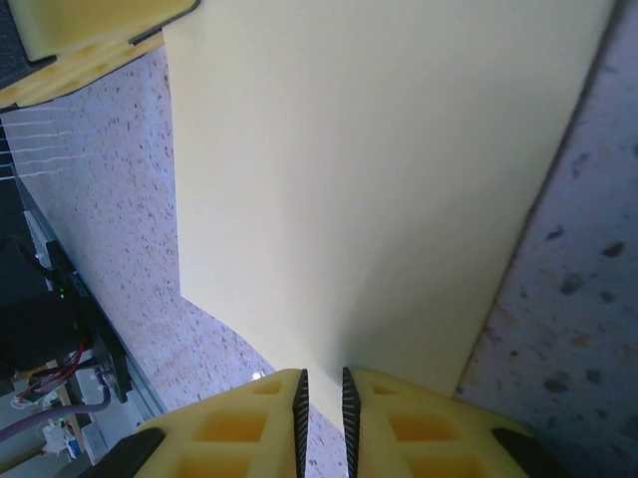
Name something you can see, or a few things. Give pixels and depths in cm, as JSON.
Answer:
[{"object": "pale sheet", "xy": [378, 179], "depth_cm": 7.1}]

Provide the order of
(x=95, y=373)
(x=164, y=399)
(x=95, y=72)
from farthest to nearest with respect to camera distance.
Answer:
1. (x=95, y=373)
2. (x=164, y=399)
3. (x=95, y=72)

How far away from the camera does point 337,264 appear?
0.09 meters

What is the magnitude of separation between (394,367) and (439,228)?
0.112ft

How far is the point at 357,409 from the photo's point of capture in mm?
71

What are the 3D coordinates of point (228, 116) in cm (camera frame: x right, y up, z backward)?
(-2.4, 3.3, -10.1)

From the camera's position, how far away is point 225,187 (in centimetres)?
11.3

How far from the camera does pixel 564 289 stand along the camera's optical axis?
53 millimetres

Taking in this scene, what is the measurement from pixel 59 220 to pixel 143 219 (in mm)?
263

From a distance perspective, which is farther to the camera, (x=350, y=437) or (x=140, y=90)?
(x=140, y=90)

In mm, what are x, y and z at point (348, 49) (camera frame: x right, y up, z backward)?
(5, 34, -68)

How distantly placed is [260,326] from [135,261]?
4.82 inches

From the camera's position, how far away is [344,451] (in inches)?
4.24

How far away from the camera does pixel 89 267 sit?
0.32 meters

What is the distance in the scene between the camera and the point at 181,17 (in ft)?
0.34

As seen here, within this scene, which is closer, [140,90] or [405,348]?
[405,348]

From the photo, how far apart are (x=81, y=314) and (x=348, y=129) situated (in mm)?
366

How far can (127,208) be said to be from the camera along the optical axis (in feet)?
0.64
